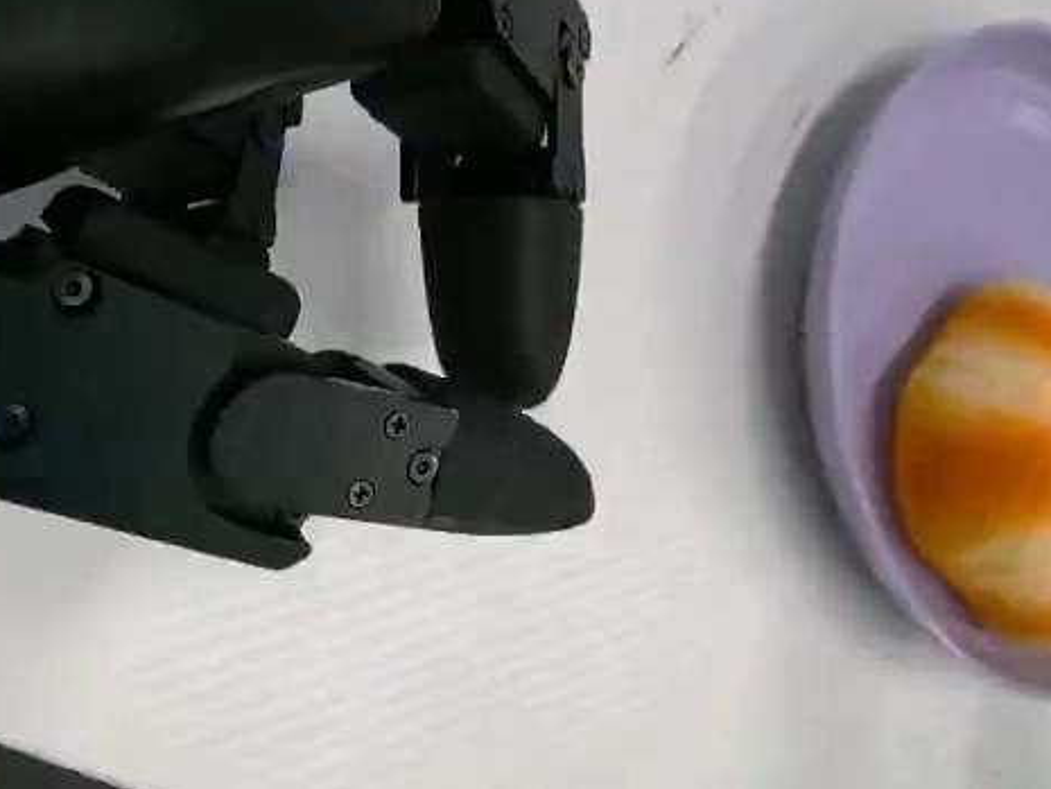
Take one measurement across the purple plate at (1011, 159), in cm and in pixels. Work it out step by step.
True span ~ 18.1 cm
Edges: (984, 30), (984, 665)
Span in pixels = 665 - 30 = 635 px
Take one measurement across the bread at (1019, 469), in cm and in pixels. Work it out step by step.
True span ~ 9.9 cm
Edges: (1015, 283), (1023, 640)
Span in pixels = sqrt((1023 - 1015)**2 + (640 - 283)**2) = 357 px
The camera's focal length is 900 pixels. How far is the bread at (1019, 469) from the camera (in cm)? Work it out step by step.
Distance = focal length * true span / span in pixels = 900 * 9.9 / 357 = 25.0 cm
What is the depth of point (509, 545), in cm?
21.3
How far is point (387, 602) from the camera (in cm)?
20.1
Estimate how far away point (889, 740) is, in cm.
25.6
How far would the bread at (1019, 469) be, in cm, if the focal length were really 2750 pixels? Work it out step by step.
Distance = focal length * true span / span in pixels = 2750 * 9.9 / 357 = 76.3 cm
